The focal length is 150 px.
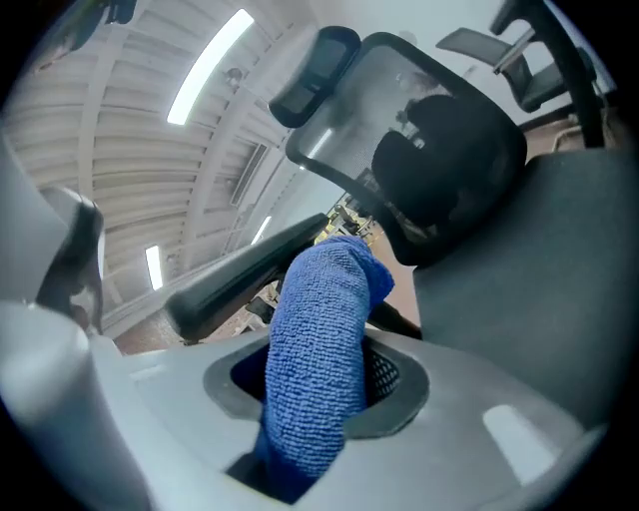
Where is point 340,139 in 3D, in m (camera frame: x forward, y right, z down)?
(0.363, 0.070, -0.317)

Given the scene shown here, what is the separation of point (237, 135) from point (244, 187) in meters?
1.019

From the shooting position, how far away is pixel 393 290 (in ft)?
3.809

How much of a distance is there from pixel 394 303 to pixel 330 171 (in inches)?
40.94

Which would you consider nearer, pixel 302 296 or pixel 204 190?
pixel 302 296

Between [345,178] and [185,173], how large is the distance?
2736mm

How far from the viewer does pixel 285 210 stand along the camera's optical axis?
523.8 cm

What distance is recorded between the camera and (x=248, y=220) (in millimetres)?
3990

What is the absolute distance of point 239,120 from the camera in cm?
153.7

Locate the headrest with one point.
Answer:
[316, 59]

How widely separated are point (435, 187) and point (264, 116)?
323.6cm

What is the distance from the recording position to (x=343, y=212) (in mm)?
3435

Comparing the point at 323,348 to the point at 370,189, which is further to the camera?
the point at 370,189

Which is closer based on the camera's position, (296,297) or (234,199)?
(296,297)

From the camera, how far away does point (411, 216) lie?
327mm

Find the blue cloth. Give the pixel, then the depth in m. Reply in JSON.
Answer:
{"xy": [319, 350], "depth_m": 0.055}

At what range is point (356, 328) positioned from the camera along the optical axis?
0.065m

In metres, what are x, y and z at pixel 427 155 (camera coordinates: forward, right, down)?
(0.268, 0.261, -0.226)

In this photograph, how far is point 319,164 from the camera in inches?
16.47
